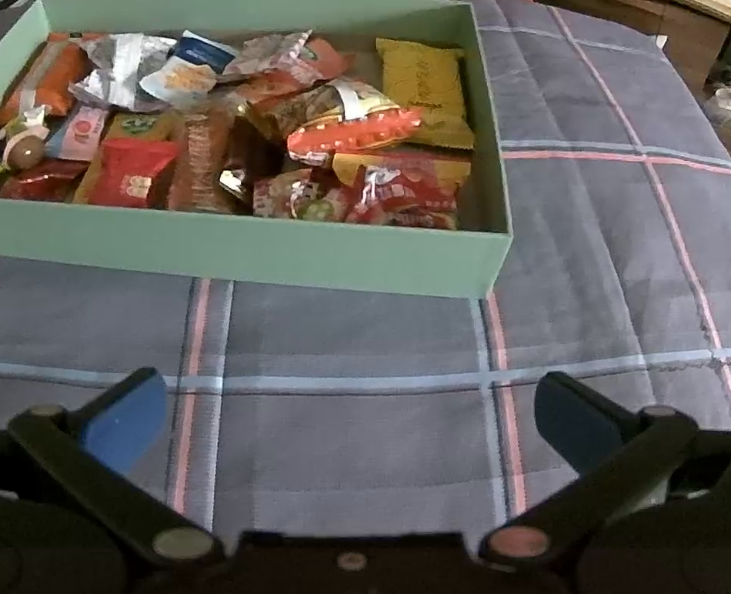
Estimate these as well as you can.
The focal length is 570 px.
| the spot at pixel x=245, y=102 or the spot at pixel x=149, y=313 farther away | spot at pixel x=245, y=102 |
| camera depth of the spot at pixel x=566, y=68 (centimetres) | 46.0 |
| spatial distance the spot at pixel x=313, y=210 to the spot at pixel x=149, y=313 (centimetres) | 11.2 |
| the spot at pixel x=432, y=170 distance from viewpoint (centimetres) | 33.5 |
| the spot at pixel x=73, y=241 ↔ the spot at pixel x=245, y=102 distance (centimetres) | 15.1 |
